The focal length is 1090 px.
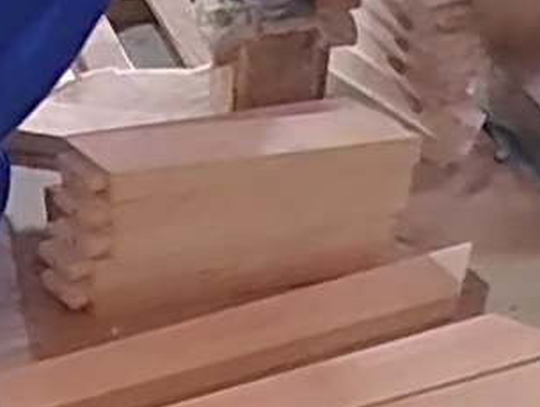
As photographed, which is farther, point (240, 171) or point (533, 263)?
point (533, 263)

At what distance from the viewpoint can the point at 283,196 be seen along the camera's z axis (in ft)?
3.048

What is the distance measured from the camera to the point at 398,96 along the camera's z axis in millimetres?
1169

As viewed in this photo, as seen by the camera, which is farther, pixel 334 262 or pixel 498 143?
pixel 498 143

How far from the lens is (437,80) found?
113.5 cm

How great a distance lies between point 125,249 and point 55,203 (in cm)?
7.5

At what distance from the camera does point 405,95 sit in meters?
1.161

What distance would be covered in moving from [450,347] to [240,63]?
1.263 ft

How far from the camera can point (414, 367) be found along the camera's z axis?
0.839 meters

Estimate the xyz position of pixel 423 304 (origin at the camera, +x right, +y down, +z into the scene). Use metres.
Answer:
(0.133, 0.087, 0.949)

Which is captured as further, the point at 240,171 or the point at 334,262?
the point at 334,262

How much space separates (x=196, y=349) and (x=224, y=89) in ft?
1.090

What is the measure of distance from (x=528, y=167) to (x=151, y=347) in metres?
0.486

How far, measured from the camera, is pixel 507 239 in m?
1.058

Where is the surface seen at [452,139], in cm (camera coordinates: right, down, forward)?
(19.1, -6.7, 114.8)

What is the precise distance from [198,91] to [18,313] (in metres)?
0.386

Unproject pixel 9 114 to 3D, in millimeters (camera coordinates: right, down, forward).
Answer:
(-215, -73, 894)

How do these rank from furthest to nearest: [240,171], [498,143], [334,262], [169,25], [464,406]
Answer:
[169,25] > [498,143] > [334,262] > [240,171] > [464,406]

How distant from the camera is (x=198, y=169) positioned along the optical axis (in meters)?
0.886

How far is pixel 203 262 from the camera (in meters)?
0.940

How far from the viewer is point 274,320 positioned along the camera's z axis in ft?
2.943

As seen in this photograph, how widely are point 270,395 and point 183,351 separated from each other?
3.66 inches

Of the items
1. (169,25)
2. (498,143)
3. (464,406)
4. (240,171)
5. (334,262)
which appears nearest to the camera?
(464,406)
